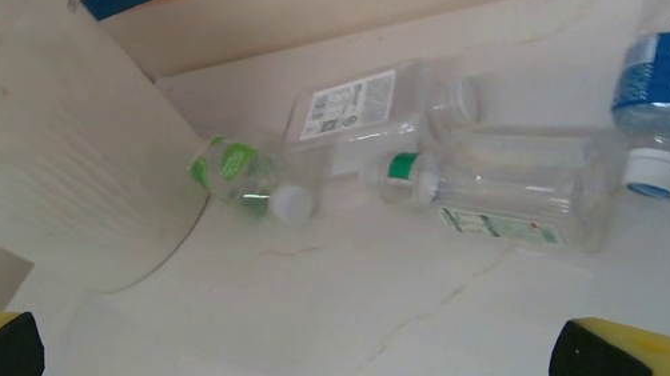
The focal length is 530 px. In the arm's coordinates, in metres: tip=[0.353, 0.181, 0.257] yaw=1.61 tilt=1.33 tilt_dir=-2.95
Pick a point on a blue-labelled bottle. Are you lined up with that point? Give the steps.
Blue-labelled bottle: pixel (666, 96)
Where the gripper would land if lowered vertically: below the picture
Error right in the picture: about 0.129 m
Error up in the picture: about 0.190 m
Picture right, in the arm's axes = (cos(yaw), sin(yaw)) = (cos(1.61), sin(1.61)) = (-0.039, 0.999)
Picture up, in the arm's axes = (-sin(yaw), cos(yaw)) = (-0.999, -0.039)
Move = error right * picture right + error up * picture up = 0.129 * (-0.039, 0.999) + 0.190 * (-0.999, -0.039) = (-0.195, 0.121) m
New position = tip + move = (0.353, 0.181) + (-0.195, 0.121) = (0.158, 0.302) m
Length of the move = sqrt((-0.195)^2 + 0.121^2) = 0.229 m
Lined up (within 0.02 m)? 0.229 >= 0.02, so no
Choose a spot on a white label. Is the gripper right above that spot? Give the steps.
White label: pixel (361, 103)
Where the gripper would land if lowered vertically: below the picture
Error right in the picture: about -0.052 m
Error up in the picture: about 0.313 m
Picture right, in the arm's axes = (cos(yaw), sin(yaw)) = (cos(1.61), sin(1.61)) = (-0.039, 0.999)
Picture up, in the arm's axes = (-sin(yaw), cos(yaw)) = (-0.999, -0.039)
Move = error right * picture right + error up * picture up = -0.052 * (-0.039, 0.999) + 0.313 * (-0.999, -0.039) = (-0.311, -0.064) m
New position = tip + move = (0.353, 0.181) + (-0.311, -0.064) = (0.042, 0.117) m
Length of the move = sqrt((-0.311)^2 + (-0.064)^2) = 0.318 m
Lined up (within 0.02 m)? 0.318 >= 0.02, so no
